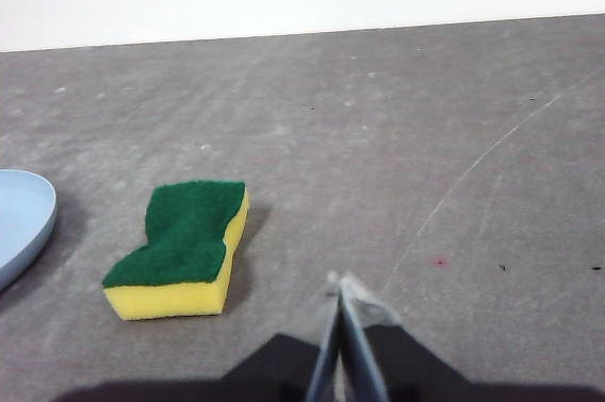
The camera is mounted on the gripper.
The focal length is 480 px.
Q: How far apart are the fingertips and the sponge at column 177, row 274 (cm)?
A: The fingertips are 16.5 cm from the sponge at column 177, row 274.
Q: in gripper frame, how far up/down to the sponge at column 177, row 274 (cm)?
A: The TCP, moving up or down in the gripper's frame to center on the sponge at column 177, row 274, needs to go 6.6 cm down.
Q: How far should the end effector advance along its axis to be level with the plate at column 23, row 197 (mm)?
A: Looks like 257 mm.
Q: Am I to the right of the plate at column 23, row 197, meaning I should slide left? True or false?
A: True.
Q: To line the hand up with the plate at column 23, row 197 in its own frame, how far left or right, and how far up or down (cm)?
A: The sideways and vertical offset from the gripper's axis to the plate at column 23, row 197 is 26.1 cm left and 7.3 cm down.
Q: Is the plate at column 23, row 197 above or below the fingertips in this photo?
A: In the photo, the plate at column 23, row 197 is above the fingertips.
